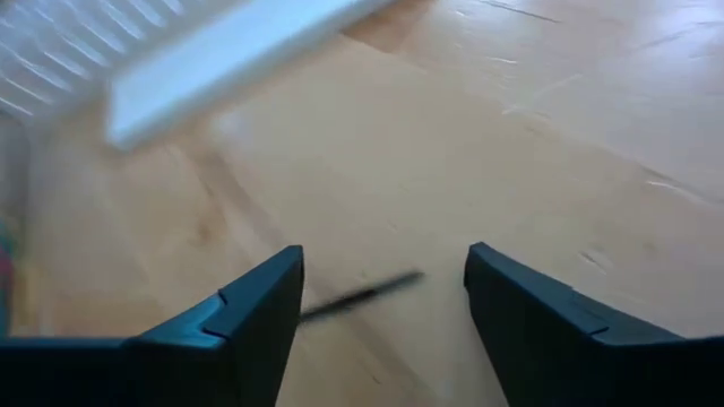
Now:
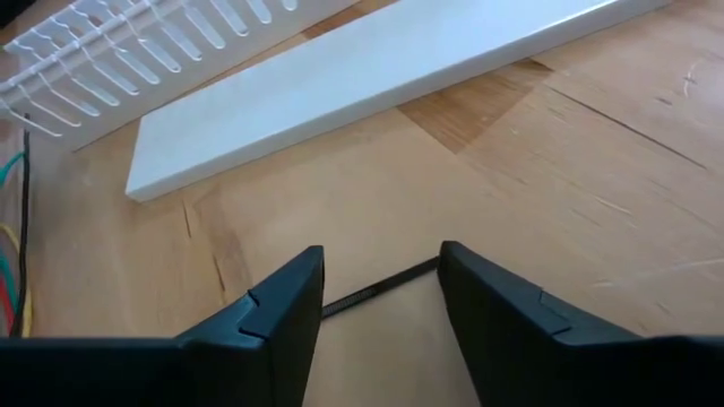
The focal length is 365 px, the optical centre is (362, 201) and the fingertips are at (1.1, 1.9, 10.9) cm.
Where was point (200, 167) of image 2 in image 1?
[177, 100]
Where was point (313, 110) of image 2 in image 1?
[273, 40]
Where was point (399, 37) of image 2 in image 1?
out of view
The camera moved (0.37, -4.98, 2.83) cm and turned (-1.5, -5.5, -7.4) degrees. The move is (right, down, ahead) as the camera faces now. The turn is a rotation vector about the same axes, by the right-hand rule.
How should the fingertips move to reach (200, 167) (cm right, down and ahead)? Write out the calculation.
Match in image 1: (177, 100)
Lens distortion: small
Corrected for the turn = (177, 100) rotated by (1.5, 5.5, 7.4) degrees = (232, 74)
Parallax in y = 74 - 167 = -93 px
Pixels from centre = 74 - 201 = -127 px
Depth = (focal length * move down - pixels from centre * move ahead) / parallax = (365 * (-4.98) - (-127) * 2.83) / (-93) = (-1817.7 - (-359.41)) / (-93) = -1458.29 / (-93) = 15.7 cm
Right of the camera = (x - centre x) * depth / focal length = (200 - 362) * 15.7 / 365 = -7.0 cm
Down from the camera = (y - centre y) * depth / focal length = (167 - 201) * 15.7 / 365 = -1.5 cm
Offset = (right, down, depth) - fingertips = (-7.0, -1.5, 15.7) - (1.1, 1.9, 10.9) = (-8.1, -3.4, 4.8) cm
Between the fingers? no
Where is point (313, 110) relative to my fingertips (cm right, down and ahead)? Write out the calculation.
Match in image 1: (273, 40)
Lens distortion: small
Corrected for the turn = (273, 40) rotated by (1.5, 5.5, 7.4) degrees = (330, 23)
Parallax in y = 23 - 110 = -87 px
Pixels from centre = 23 - 201 = -178 px
Depth = (focal length * move down - pixels from centre * move ahead) / parallax = (365 * (-4.98) - (-178) * 2.83) / (-87) = (-1817.7 - (-503.74)) / (-87) = -1313.96 / (-87) = 15.1 cm
Right of the camera = (x - centre x) * depth / focal length = (313 - 362) * 15.1 / 365 = -2.0 cm
Down from the camera = (y - centre y) * depth / focal length = (110 - 201) * 15.1 / 365 = -3.8 cm
Offset = (right, down, depth) - fingertips = (-2.0, -3.8, 15.1) - (1.1, 1.9, 10.9) = (-3.1, -5.7, 4.2) cm
Between the fingers? no
